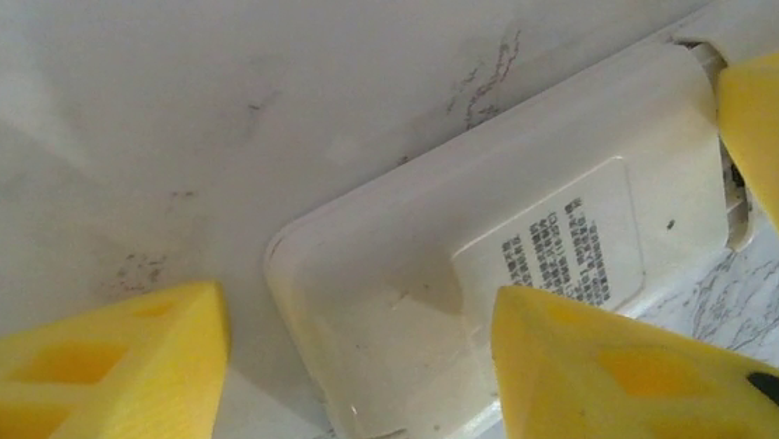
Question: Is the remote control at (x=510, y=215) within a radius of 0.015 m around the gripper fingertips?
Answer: No

